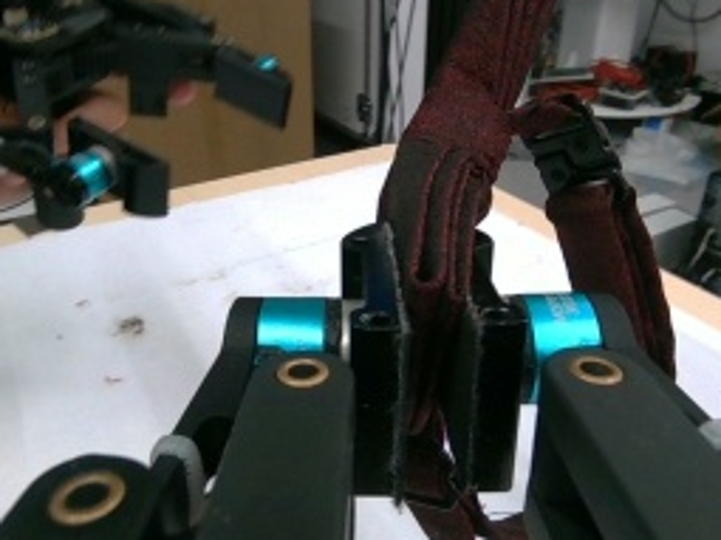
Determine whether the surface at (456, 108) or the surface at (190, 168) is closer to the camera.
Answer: the surface at (456, 108)
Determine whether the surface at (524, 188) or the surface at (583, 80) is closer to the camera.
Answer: the surface at (524, 188)
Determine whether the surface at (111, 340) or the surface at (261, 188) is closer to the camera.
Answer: the surface at (111, 340)
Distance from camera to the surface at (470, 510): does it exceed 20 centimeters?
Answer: no
